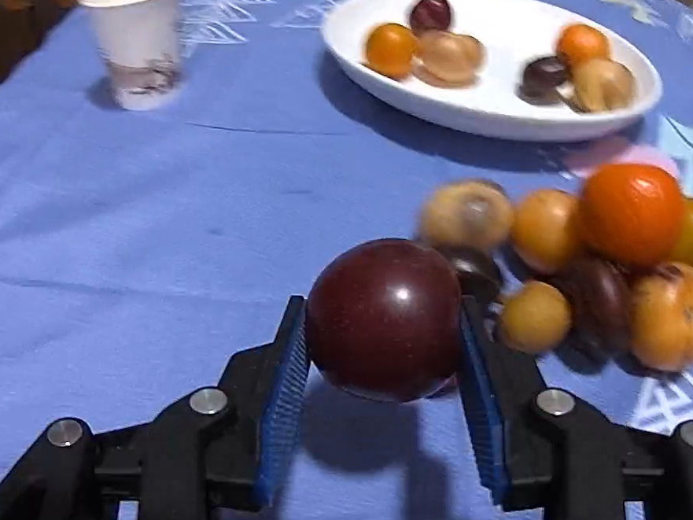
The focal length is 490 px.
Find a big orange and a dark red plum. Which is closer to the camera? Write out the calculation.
Big orange: at (633, 213), depth ≈ 15.8 cm
Dark red plum: at (385, 331), depth ≈ 10.0 cm
Depths: 10.0 < 15.8
Closer to the camera: dark red plum
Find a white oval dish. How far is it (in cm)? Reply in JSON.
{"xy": [490, 111], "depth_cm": 24.8}
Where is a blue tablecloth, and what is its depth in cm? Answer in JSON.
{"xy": [73, 225], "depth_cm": 21.4}
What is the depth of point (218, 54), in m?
0.38
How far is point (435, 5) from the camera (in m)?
0.37
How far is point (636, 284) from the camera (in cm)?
17.1
